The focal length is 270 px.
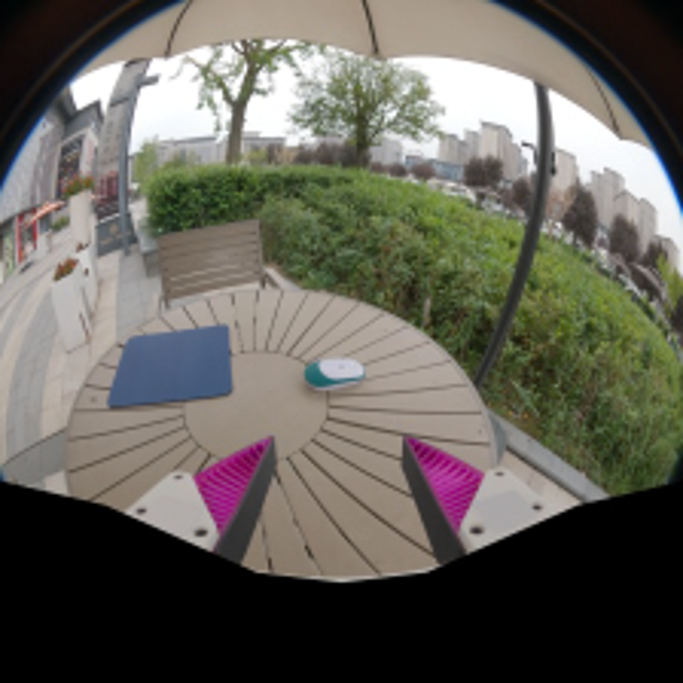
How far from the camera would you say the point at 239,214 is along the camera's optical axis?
3.095 metres

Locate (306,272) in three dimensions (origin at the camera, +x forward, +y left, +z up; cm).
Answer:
(241.5, 32.8, 62.7)

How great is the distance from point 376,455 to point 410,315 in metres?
1.656

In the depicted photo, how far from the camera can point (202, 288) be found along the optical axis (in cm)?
101.6

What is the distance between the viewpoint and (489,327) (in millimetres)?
1427

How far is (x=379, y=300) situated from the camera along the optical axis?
185.6 centimetres

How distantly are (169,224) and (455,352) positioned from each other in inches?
130.78

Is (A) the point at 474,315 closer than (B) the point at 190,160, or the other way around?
(A) the point at 474,315

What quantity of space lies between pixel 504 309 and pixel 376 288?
1.304m

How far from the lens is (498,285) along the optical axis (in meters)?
1.342

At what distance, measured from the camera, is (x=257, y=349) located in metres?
0.500

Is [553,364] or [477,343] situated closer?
[553,364]

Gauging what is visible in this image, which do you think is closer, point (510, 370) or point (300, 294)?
point (300, 294)

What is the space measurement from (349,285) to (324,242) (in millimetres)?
542

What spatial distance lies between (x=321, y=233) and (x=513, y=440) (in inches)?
90.36

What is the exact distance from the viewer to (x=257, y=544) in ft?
0.720

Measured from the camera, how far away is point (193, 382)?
399 mm

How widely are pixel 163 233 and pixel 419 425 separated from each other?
136.23 inches

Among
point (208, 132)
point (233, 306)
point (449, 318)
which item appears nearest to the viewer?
point (233, 306)

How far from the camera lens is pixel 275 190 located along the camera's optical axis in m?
3.229

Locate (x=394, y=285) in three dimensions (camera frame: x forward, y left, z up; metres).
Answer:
(1.882, -0.384, 0.400)

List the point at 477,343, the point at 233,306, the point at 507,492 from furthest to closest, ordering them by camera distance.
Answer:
the point at 477,343 > the point at 233,306 > the point at 507,492

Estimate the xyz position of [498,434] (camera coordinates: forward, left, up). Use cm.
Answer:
(111.2, -78.8, -47.4)
